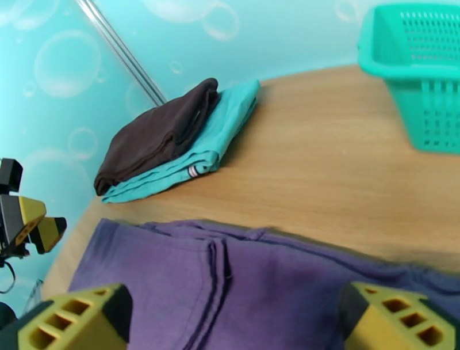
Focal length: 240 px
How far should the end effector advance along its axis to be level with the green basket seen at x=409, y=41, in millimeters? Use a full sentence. For the fingertips to be even with the green basket seen at x=409, y=41, the arm must advance 246 millimeters.
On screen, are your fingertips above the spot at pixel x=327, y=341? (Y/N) Y.
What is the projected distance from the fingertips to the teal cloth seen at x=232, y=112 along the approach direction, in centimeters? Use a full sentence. Projected onto the approach axis, the distance from the fingertips to the teal cloth seen at x=232, y=112 comes to 30.5 centimeters.
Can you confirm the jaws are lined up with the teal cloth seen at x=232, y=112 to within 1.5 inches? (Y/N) Y
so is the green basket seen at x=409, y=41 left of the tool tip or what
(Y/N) N
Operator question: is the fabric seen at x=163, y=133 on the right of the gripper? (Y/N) N
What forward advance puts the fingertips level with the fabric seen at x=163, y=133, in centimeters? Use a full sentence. The fingertips would come level with the fabric seen at x=163, y=133 after a forward move of 31.4 centimeters.
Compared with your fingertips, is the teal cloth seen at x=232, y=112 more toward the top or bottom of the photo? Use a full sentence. The teal cloth seen at x=232, y=112 is nearer the top of the photo than the fingertips.
